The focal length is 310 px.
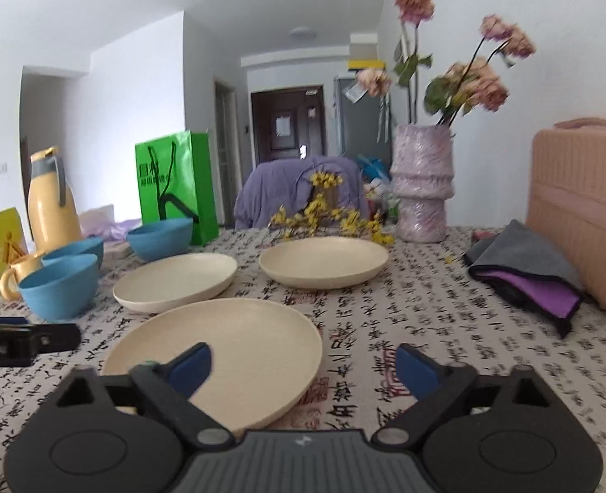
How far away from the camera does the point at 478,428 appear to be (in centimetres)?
4.9

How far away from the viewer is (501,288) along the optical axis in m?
0.33

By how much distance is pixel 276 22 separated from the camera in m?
2.99

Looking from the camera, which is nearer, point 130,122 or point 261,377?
point 261,377

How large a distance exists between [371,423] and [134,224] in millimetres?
802

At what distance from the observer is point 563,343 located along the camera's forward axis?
22.7 cm

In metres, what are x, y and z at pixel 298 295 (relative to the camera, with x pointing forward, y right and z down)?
(0.403, -0.007, 0.064)

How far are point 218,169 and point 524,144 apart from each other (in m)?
3.50

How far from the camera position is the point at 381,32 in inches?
108.37

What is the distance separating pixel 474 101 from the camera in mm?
428

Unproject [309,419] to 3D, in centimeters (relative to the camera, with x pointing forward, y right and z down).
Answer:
(19.3, 0.5, 12.3)

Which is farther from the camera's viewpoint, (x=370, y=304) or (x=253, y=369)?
(x=370, y=304)

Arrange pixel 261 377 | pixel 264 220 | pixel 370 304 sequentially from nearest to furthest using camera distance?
pixel 261 377, pixel 370 304, pixel 264 220

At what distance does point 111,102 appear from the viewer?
2.69 meters

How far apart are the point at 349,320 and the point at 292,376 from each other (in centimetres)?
11.4

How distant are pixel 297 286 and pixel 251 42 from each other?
172.89 inches

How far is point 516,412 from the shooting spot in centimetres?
5.1

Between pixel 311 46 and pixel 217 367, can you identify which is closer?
pixel 217 367

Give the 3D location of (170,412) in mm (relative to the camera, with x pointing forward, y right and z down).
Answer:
(58, -31, 38)

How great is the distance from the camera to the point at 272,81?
4575 millimetres

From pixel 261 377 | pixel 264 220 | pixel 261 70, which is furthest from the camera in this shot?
pixel 261 70

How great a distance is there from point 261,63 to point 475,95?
478.3 cm

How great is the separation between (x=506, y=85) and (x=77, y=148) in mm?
4090
